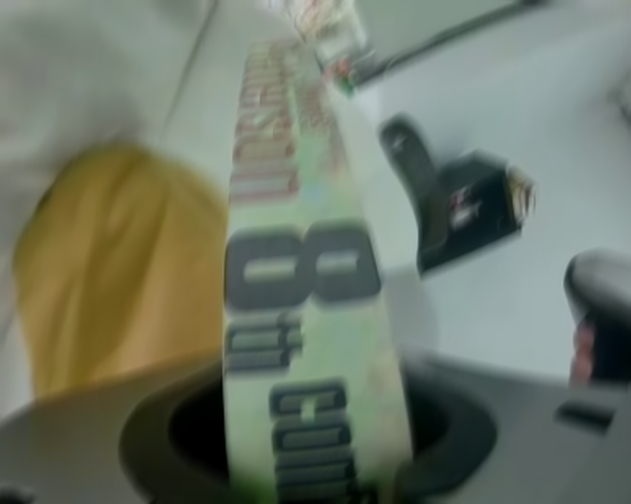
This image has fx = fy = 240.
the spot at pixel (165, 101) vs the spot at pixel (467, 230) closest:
the spot at pixel (165, 101)
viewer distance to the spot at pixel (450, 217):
1.30 metres
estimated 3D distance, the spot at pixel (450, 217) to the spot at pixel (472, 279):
0.63 metres
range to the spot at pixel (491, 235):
1.28 metres
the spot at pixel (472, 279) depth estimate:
1.63 metres
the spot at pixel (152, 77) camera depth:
0.19 metres
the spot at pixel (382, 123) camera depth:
0.96 metres
